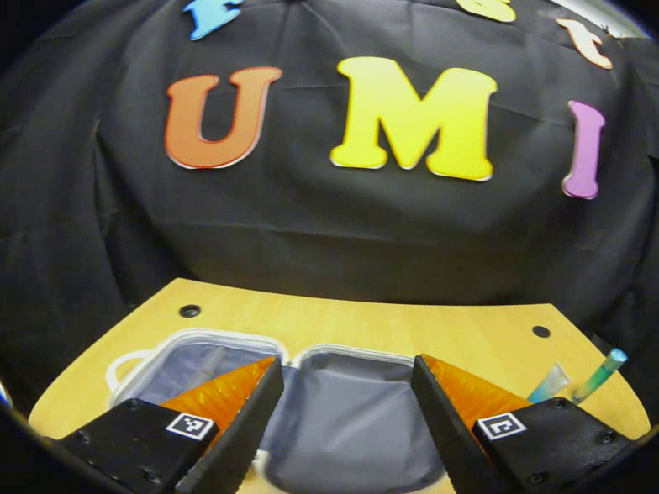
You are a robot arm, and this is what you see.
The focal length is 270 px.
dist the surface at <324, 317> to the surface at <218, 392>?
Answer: I'd say 47.6 cm.
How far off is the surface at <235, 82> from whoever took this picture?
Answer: The surface at <235, 82> sits about 49.7 cm away.
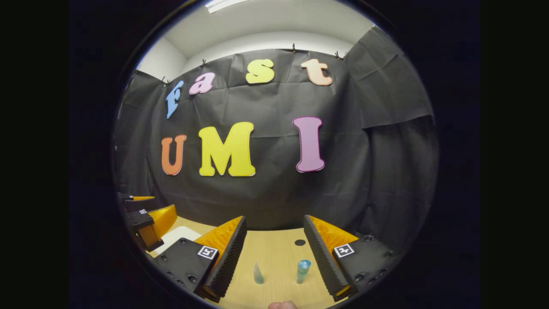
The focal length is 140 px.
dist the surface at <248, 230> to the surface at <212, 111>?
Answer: I'd say 92.6 cm.
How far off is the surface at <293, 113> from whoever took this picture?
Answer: The surface at <293, 113> sits about 75.5 cm away.
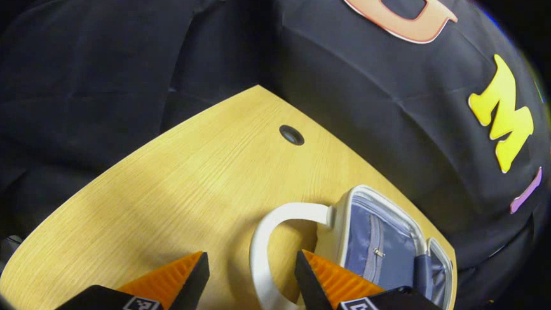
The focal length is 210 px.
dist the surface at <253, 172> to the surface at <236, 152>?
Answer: I'd say 4.0 cm.
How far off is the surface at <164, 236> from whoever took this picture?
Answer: The surface at <164, 236> sits about 13.7 cm away.
